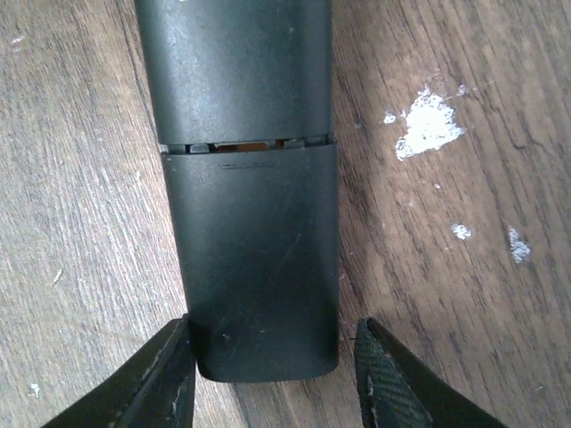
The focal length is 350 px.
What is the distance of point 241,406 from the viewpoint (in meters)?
0.107

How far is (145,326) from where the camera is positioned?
10.9 cm

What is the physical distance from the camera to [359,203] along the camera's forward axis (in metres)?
0.103

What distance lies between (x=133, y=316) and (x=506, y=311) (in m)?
0.113

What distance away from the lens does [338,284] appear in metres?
0.091

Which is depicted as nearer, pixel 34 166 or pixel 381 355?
pixel 381 355

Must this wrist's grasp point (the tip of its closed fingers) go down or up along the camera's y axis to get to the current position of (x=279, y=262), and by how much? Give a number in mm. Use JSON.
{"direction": "up", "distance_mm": 23}

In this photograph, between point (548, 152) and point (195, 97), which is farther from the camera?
point (548, 152)

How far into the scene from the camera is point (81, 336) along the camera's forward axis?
4.35 inches

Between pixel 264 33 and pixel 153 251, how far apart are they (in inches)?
2.83

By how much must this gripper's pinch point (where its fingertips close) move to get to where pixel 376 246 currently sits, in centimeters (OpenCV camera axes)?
(2.6, -2.5, 0.8)

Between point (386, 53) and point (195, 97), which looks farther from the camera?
point (386, 53)

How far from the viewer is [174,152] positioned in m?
0.077

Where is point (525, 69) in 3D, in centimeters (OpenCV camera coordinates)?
(6.9, -4.1, 9.8)

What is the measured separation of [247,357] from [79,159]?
0.080 metres

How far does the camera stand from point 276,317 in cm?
8.5

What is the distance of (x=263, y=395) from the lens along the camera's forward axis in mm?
106

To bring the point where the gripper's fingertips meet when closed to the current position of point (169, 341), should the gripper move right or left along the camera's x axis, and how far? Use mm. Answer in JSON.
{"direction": "left", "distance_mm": 27}

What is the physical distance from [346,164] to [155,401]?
0.249ft

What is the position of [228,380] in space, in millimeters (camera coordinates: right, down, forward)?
(-15, 44, 91)

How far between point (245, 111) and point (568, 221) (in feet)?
0.316

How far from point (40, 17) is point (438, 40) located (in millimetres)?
122

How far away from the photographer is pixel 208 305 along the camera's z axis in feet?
0.278

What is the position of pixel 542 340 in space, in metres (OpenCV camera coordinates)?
(0.075, 0.037, 0.100)

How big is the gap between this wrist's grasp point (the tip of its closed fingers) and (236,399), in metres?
0.030
